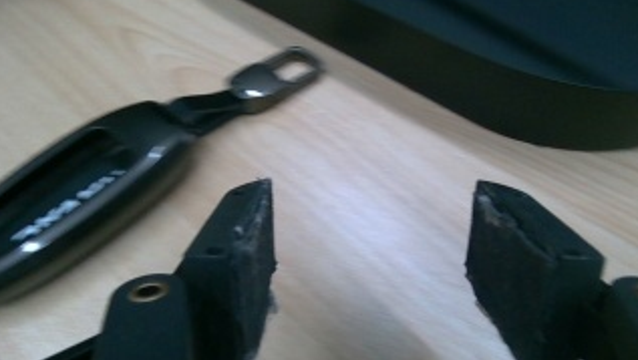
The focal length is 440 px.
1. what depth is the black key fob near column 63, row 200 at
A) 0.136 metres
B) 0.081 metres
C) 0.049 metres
A
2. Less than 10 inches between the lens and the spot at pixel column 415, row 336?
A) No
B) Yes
B
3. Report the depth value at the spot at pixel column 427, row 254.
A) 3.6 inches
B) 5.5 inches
B
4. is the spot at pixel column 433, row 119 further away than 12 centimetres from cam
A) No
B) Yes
B
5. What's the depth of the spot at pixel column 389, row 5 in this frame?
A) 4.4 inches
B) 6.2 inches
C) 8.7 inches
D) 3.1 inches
C
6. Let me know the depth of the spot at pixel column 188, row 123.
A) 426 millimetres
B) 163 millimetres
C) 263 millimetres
B
